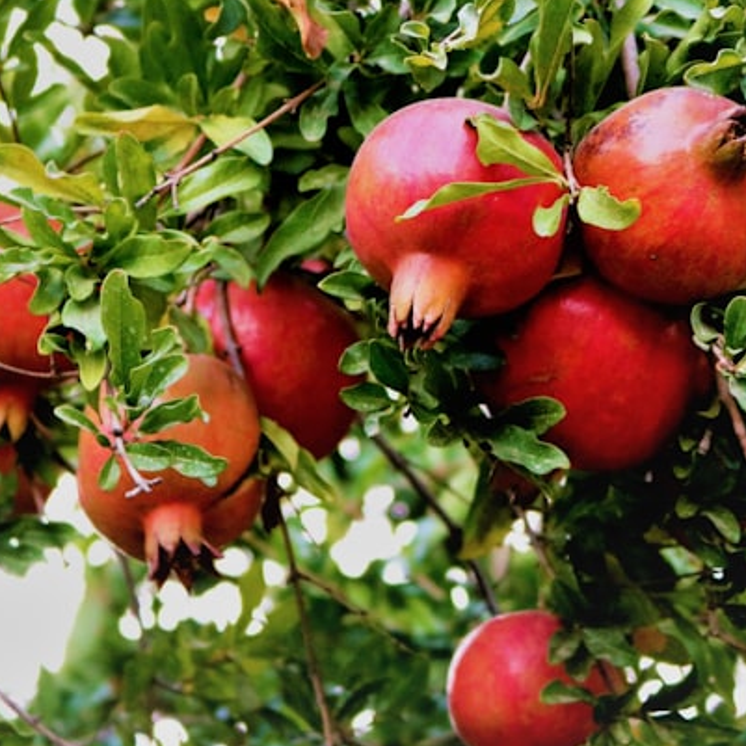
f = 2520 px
object width the pomegranate located at (445,235) - 8.3 cm
est. length of the green leaf located at (464,194) - 5.7 cm
3D distance between the pomegranate located at (445,235) and the green leaf located at (464,194) - 3.3 cm
